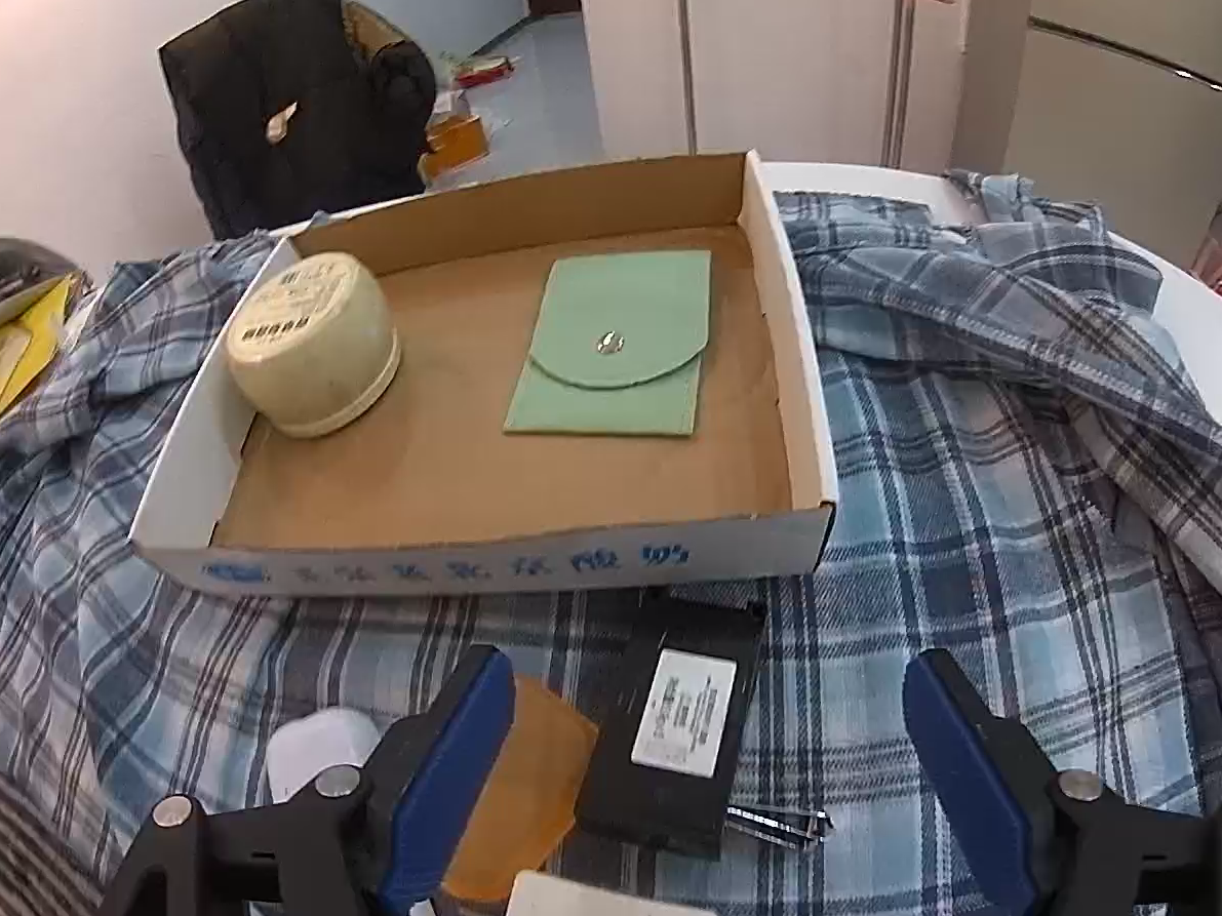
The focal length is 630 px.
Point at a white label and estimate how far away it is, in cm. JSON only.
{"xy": [679, 726], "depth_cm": 14.0}
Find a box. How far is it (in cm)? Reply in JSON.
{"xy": [809, 376], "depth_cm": 17.6}
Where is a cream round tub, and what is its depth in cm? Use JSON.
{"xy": [315, 341], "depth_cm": 19.8}
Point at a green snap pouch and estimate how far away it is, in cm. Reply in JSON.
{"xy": [615, 348], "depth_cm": 23.5}
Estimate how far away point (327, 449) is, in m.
0.224
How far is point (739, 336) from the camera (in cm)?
24.2
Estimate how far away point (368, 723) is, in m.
0.159
